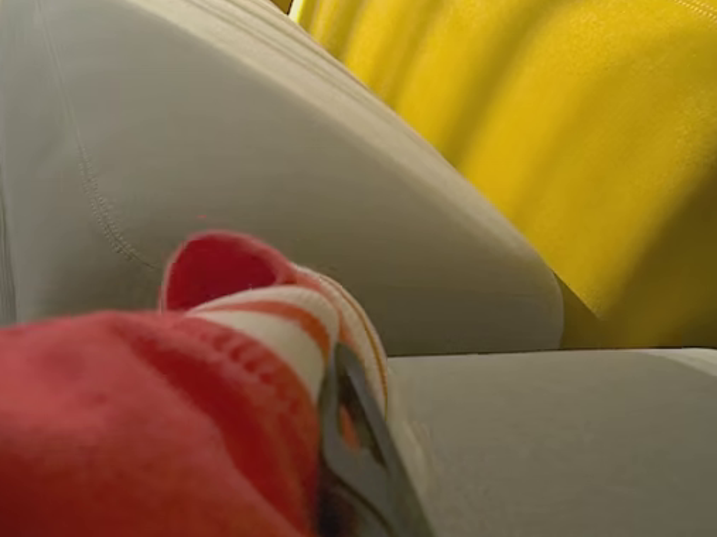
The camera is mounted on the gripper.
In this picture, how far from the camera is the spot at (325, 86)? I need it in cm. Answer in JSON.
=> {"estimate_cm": 97.1}
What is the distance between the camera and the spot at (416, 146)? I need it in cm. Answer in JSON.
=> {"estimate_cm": 92.3}
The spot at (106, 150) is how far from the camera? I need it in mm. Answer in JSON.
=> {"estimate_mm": 657}
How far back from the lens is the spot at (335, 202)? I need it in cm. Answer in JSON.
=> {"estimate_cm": 69.3}
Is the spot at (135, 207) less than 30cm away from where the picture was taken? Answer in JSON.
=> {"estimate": false}
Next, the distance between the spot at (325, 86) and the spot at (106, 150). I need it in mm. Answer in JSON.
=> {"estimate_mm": 396}
